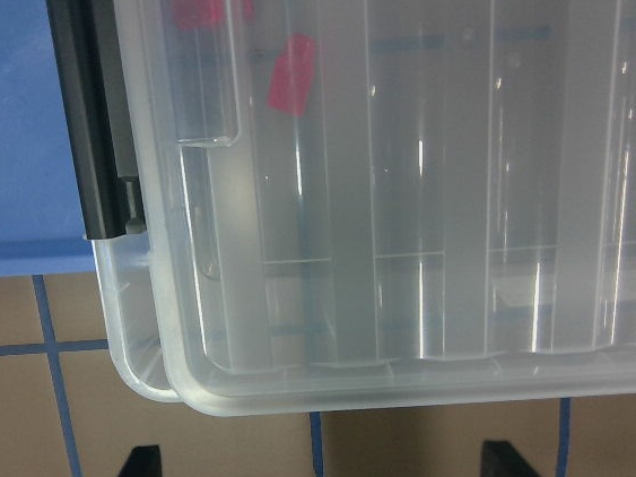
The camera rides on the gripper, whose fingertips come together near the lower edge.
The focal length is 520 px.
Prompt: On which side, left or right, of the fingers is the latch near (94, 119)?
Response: Left.

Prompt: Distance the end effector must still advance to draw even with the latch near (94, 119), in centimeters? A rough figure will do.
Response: Approx. 11 centimeters.

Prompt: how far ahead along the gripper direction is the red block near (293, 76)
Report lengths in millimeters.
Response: Approx. 129 millimeters.

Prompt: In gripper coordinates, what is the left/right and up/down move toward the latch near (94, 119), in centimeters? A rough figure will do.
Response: It's 10 centimeters left and 12 centimeters up.

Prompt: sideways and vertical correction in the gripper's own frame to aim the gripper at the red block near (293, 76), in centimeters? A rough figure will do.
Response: 1 centimeter to the left / 14 centimeters up.

